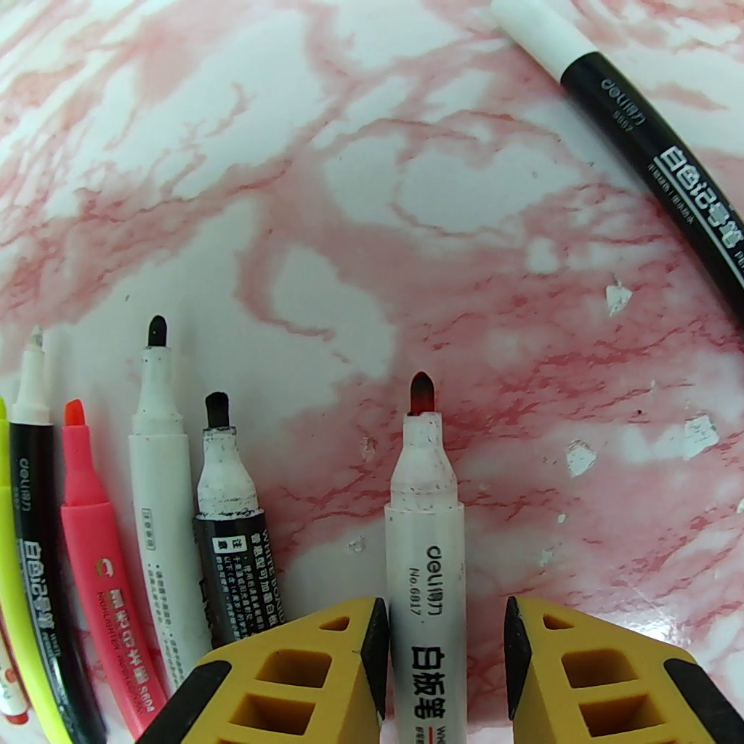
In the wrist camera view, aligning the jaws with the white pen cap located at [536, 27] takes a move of 3.1 cm right and 11.6 cm up.
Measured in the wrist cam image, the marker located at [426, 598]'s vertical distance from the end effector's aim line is 0.5 cm up.
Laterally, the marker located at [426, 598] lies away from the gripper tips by 0.2 cm right.
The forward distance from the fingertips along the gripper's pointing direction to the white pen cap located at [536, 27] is 6.5 cm.
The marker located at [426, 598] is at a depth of 8.7 cm.
